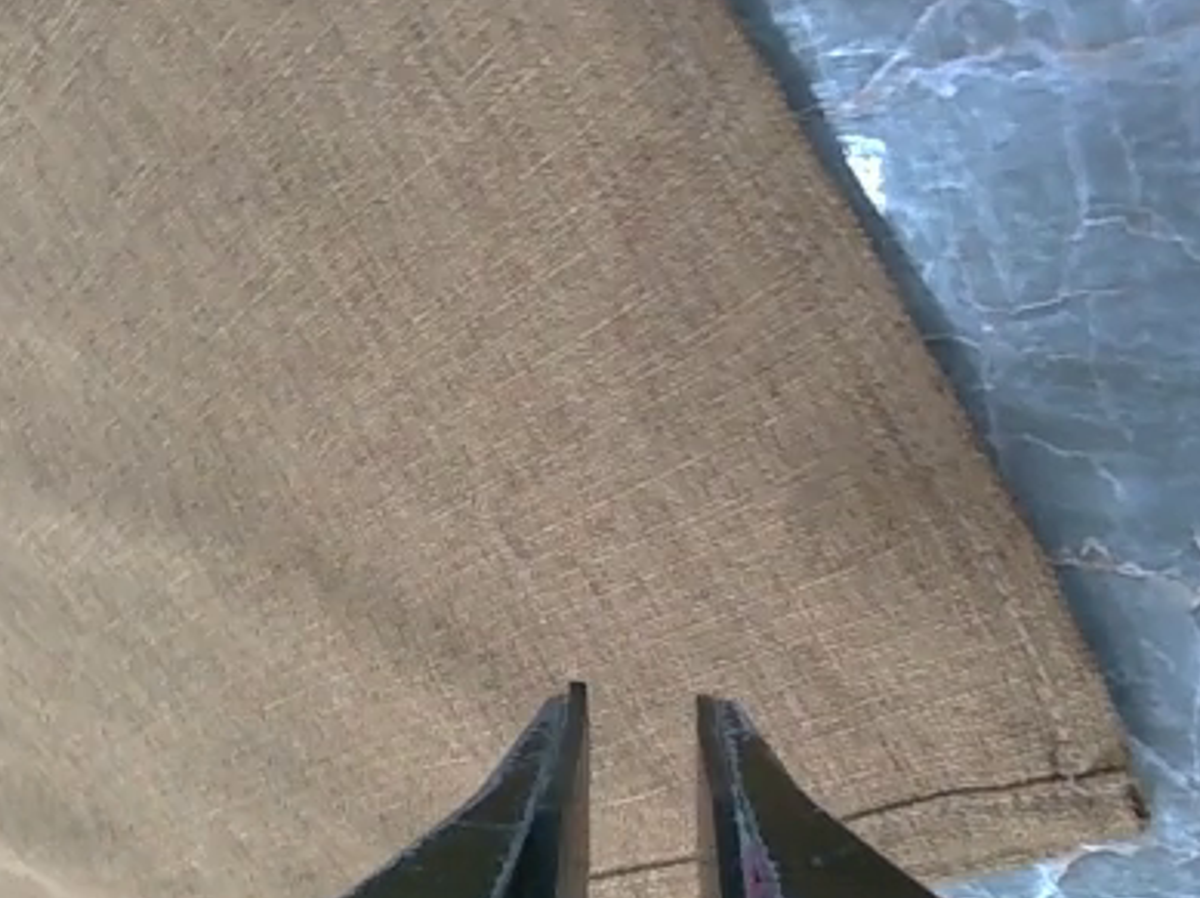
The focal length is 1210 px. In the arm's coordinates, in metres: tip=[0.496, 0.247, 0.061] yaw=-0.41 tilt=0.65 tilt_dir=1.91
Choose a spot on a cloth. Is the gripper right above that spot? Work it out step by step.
Cloth: pixel (288, 310)
Going straight down, the gripper lands at: (775, 584)
Error right in the picture: about -0.090 m
Error up in the picture: about 0.034 m
Picture right, in the arm's axes = (cos(yaw), sin(yaw)) = (cos(-0.41), sin(-0.41)) = (0.917, -0.399)
Picture up, in the arm's axes = (-sin(yaw), cos(yaw)) = (0.399, 0.917)
Move = error right * picture right + error up * picture up = -0.090 * (0.917, -0.399) + 0.034 * (0.399, 0.917) = (-0.069, 0.067) m
Goal = tip + move = (0.496, 0.247) + (-0.069, 0.067) = (0.427, 0.314) m
Distance to move = sqrt((-0.069)^2 + 0.067^2) = 0.096 m
Lined up (within 0.02 m)? 0.096 >= 0.02, so no
